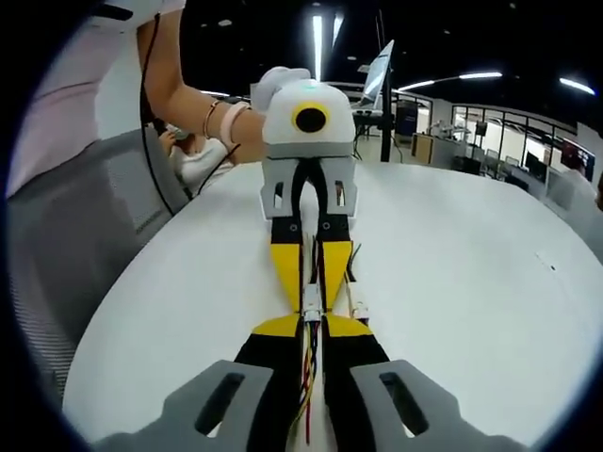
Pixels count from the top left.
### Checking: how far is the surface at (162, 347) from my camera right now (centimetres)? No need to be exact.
Roughly 9 cm

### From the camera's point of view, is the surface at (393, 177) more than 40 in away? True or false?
False

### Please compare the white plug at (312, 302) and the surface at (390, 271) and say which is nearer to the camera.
The white plug at (312, 302)

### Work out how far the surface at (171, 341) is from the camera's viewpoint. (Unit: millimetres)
Roughly 99 mm

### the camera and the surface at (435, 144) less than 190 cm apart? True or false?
False

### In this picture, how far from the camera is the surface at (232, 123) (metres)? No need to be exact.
Roughly 0.23 m

